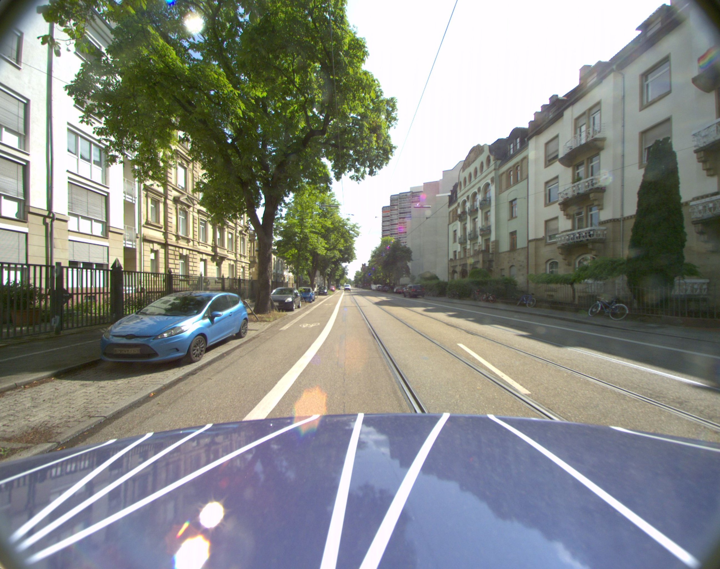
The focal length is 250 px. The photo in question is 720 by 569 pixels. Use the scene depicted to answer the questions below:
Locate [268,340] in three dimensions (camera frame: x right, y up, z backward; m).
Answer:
(-3.00, -1.70, -8.16)

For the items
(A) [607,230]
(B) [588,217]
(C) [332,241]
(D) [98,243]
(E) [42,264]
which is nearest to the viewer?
(E) [42,264]

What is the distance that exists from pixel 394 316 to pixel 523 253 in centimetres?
2013

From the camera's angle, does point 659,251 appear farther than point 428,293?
No

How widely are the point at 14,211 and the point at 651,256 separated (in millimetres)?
26673

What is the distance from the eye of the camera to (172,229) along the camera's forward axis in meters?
20.2

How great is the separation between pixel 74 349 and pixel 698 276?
888 inches

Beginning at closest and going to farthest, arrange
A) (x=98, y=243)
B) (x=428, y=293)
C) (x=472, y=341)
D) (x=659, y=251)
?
(x=472, y=341) < (x=659, y=251) < (x=98, y=243) < (x=428, y=293)

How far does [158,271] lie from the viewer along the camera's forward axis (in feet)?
61.9

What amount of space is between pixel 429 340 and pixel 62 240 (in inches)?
703

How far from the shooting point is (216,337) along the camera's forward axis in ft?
20.5

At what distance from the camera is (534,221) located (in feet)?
78.5

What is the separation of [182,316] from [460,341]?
7.43m

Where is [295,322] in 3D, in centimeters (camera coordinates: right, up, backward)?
(-313, -166, -1196)

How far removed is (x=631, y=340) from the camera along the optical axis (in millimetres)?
7762

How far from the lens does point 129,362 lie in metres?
4.55

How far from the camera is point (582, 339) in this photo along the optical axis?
7838 mm

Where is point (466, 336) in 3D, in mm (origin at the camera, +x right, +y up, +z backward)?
(3397, -1570, -8181)

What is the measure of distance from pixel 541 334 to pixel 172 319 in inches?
429

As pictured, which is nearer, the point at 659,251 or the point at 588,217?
the point at 659,251

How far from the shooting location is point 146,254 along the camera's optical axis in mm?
17699

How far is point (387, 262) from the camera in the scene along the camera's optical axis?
6169cm

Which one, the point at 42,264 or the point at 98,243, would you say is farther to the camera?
the point at 98,243
